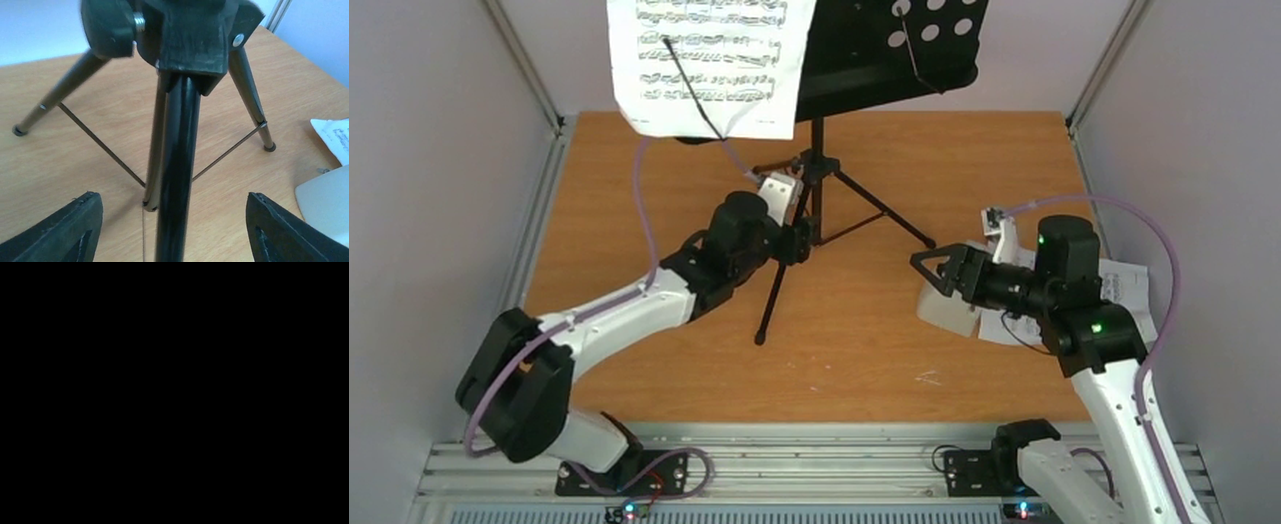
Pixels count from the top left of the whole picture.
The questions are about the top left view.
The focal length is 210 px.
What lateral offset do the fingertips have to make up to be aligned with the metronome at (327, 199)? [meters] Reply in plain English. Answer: Taken left-right from the claw, the metronome at (327, 199) is located 0.195 m to the right.
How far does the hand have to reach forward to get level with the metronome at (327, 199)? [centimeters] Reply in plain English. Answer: In the gripper's forward direction, the gap from the tips to the metronome at (327, 199) measures 13.6 cm.
